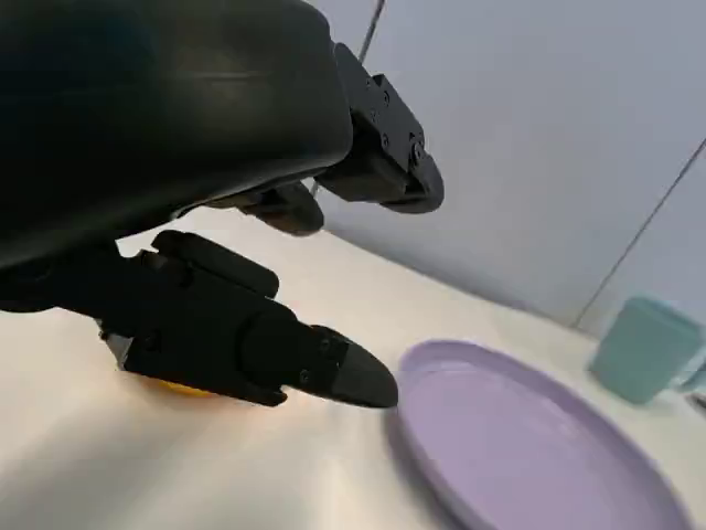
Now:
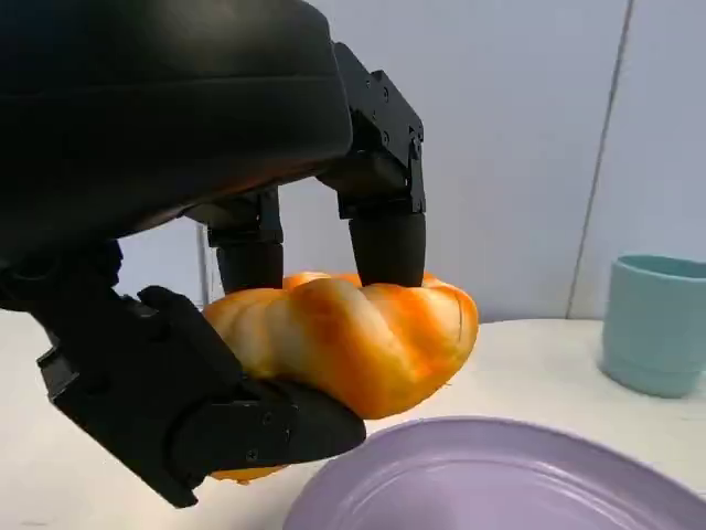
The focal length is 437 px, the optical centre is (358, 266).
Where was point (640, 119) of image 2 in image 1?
[695, 204]
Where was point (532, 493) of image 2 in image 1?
[530, 409]
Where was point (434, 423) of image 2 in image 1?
[483, 349]
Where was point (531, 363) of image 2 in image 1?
[541, 346]
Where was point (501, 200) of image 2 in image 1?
[565, 223]
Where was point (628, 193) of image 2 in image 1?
[660, 255]
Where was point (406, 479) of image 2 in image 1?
[457, 374]
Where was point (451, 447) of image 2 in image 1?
[488, 368]
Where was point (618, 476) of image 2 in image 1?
[585, 419]
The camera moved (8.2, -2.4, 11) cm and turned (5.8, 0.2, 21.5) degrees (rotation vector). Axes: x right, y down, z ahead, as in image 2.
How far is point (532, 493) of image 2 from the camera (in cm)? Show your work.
Match in image 1: (530, 409)
Lens distortion: small
With the camera's turn undone = (530, 409) rotated by (-5.8, -0.2, -21.5) degrees = (584, 382)
Shift in y = 382 - 493 = -111 px
Pixels from centre = 382 - 266 = 116 px
Depth = (focal length · move down - pixels from centre · move ahead) / shift = (437 · (-2.4) - 116 · 11) / (-111) = (-1048.8 - 1276) / (-111) = -2324.8 / (-111) = 20.9 cm
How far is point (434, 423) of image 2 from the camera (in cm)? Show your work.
Match in image 1: (483, 349)
Lens distortion: small
With the camera's turn undone = (483, 349) rotated by (-5.8, -0.2, -21.5) degrees = (514, 342)
Shift in y = 342 - 423 = -81 px
Pixels from centre = 342 - 266 = 76 px
Depth = (focal length · move down - pixels from centre · move ahead) / shift = (437 · (-2.4) - 76 · 11) / (-81) = (-1048.8 - 836) / (-81) = -1884.8 / (-81) = 23.3 cm
